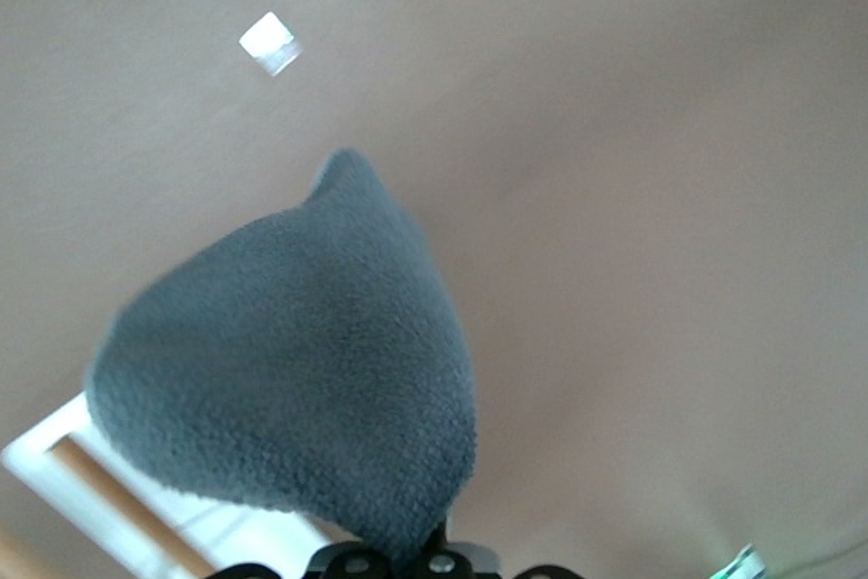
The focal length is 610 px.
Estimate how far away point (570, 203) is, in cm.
48.3
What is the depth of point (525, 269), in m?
0.48
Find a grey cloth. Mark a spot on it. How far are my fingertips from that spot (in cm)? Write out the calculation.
Where the fingertips would meet: at (413, 516), depth ≈ 16.4 cm
Grey cloth: at (288, 373), depth ≈ 16.3 cm
Forward = object depth − fingertip depth = 16.3 − 16.4 = -0.1 cm
Right of the fingertips ≈ -3.4 cm
Down from the fingertips ≈ -3.9 cm
Straight-line distance = √(forward² + right² + down²) = √((-0.1)² + (-3.4)² + (-3.9)²) = 5.2 cm
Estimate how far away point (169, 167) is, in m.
0.39
